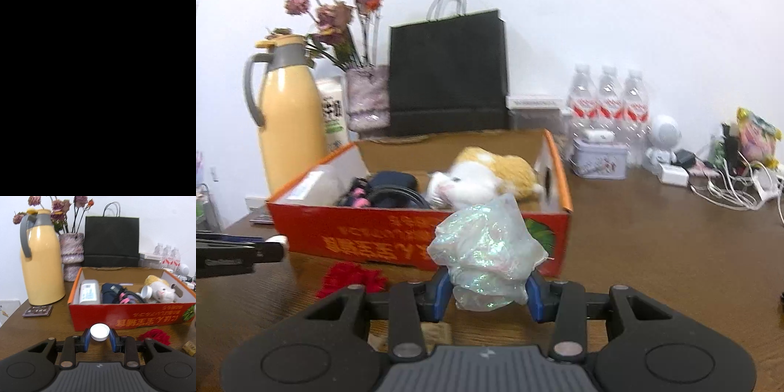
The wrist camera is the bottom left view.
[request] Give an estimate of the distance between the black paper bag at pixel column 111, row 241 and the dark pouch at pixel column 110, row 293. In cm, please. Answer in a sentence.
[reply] distance from the black paper bag at pixel column 111, row 241 to the dark pouch at pixel column 110, row 293 is roughly 30.9 cm
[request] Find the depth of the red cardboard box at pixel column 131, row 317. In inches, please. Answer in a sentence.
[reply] The camera sees the red cardboard box at pixel column 131, row 317 at a depth of 8.0 in.
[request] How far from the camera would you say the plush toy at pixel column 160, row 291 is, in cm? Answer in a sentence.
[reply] In camera coordinates, the plush toy at pixel column 160, row 291 has a depth of 25.3 cm.
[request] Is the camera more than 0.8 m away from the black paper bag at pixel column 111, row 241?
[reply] No
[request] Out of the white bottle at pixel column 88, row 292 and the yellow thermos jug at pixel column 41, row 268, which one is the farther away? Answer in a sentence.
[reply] Of the two, the white bottle at pixel column 88, row 292 and the yellow thermos jug at pixel column 41, row 268, the farther is the yellow thermos jug.
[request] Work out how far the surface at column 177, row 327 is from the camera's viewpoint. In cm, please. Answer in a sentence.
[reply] The depth of the surface at column 177, row 327 is 21.8 cm.
